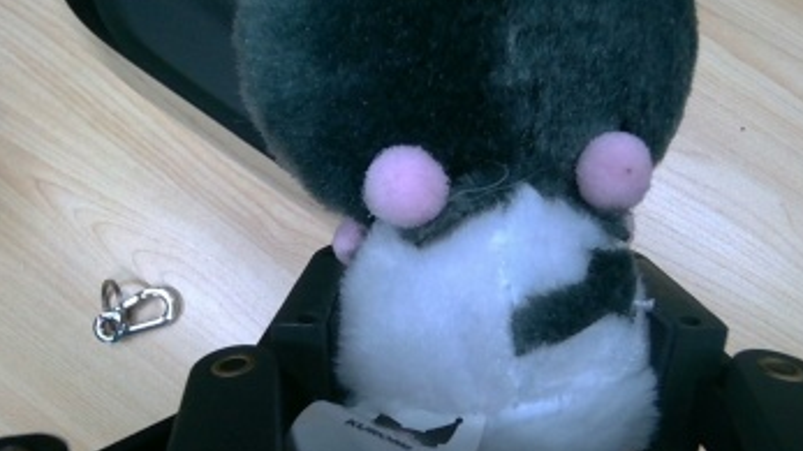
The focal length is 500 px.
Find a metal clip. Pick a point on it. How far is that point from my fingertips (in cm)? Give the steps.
Where the fingertips would meet: pixel (471, 299), depth ≈ 11.2 cm
Metal clip: pixel (114, 324), depth ≈ 28.8 cm
Forward = object depth − fingertip depth = 28.8 − 11.2 = 17.6 cm
Right of the fingertips ≈ -19.1 cm
Down from the fingertips ≈ 2.8 cm
Distance = √(forward² + right² + down²) = √(17.6² + (-19.1)² + 2.8²) = 26.1 cm
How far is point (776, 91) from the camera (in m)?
0.27
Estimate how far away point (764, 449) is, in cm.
6.0
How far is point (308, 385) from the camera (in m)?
0.08
